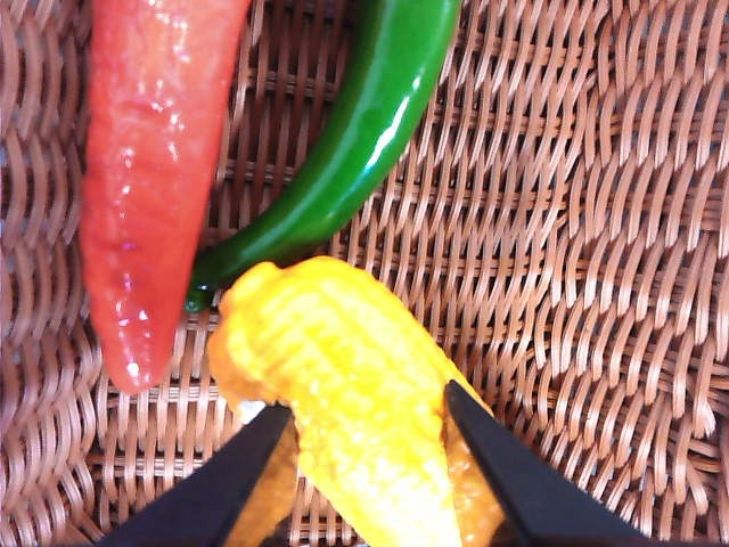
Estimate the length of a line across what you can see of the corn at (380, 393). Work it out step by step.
Actual size ≈ 4.3 cm
Edges: (302, 473), (433, 340)
Size in pixels = √((433 - 302)² + (473 - 340)²) = 187 px
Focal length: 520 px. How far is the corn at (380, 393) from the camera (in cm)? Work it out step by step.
Depth = focal length · actual size / size in pixels = 520 · 4.3 / 187 = 12.0 cm
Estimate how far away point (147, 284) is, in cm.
12.2
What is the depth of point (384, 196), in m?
0.158
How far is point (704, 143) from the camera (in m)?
0.141
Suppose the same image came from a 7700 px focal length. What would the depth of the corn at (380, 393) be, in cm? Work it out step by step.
Depth = focal length · actual size / size in pixels = 7700 · 4.3 / 187 = 177.1 cm
